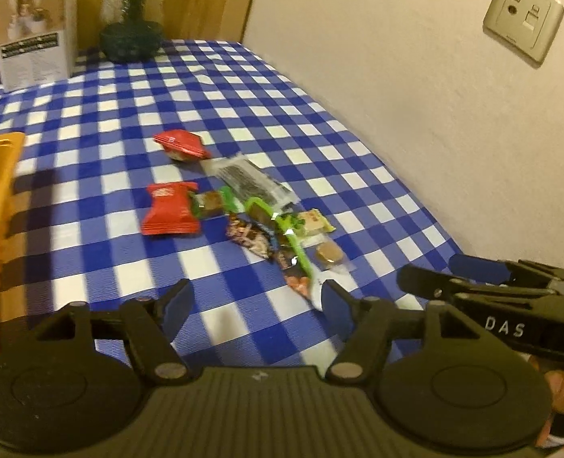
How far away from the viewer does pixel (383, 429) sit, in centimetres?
4.5 cm

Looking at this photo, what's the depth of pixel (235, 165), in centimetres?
29.7 cm

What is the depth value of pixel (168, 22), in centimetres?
50.5 cm

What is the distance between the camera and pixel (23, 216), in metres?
0.204 m

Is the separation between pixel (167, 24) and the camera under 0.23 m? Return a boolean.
False

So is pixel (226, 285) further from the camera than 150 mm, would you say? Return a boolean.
True

